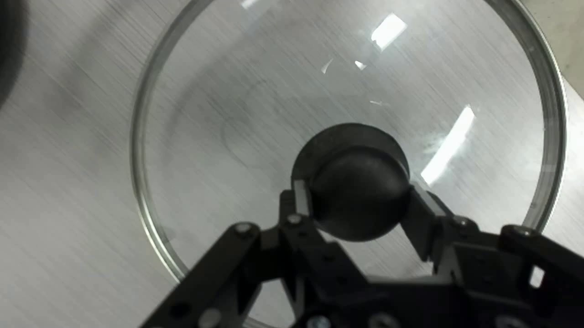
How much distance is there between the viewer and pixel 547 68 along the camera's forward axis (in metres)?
0.182

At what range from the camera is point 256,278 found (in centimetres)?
11.6

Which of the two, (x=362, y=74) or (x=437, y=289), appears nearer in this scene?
(x=437, y=289)

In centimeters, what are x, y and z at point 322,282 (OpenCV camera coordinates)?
(0.8, 3.1, 8.8)

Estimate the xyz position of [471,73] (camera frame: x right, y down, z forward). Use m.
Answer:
(0.143, -0.074, 0.269)

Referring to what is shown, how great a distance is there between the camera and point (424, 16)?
0.262 meters

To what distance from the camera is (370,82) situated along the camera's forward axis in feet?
0.894

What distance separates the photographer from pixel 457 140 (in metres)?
0.279

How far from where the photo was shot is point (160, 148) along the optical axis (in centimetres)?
28.8

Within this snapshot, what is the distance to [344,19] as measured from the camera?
264mm

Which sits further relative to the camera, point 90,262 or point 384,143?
point 90,262

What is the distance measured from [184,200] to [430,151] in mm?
216

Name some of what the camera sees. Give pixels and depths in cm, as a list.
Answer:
- lid (246, 131): 28.3 cm
- pot (8, 50): 27.6 cm

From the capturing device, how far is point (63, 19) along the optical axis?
0.270 meters

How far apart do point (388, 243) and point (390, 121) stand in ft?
0.357

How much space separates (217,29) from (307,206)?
0.632 ft

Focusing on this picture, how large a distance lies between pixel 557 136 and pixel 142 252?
326 millimetres

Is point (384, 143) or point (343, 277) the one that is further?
point (384, 143)
